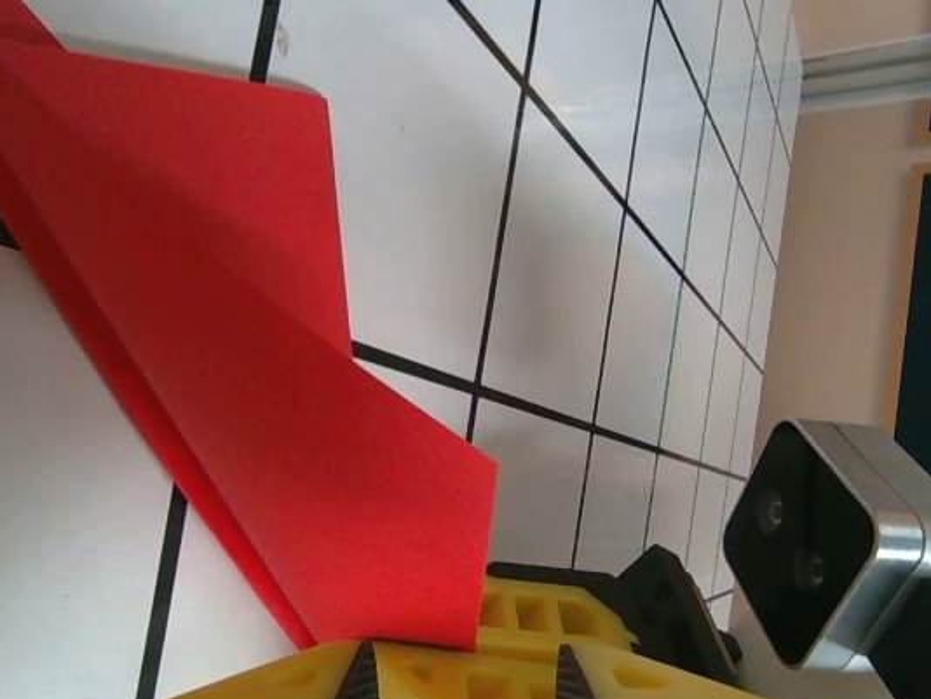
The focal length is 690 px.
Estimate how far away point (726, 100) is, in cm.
43.2
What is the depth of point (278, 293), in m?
0.145
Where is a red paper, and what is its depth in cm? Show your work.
Pixel: (164, 196)
Edges: (97, 57), (472, 643)
Apparent size = √((472 − 97)² + (643 − 57)²) = 696 px
True size ≈ 12.5 cm
Distance = focal length × true size / apparent size = 690 × 12.5 / 696 = 12.4 cm
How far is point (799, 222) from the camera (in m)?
0.704
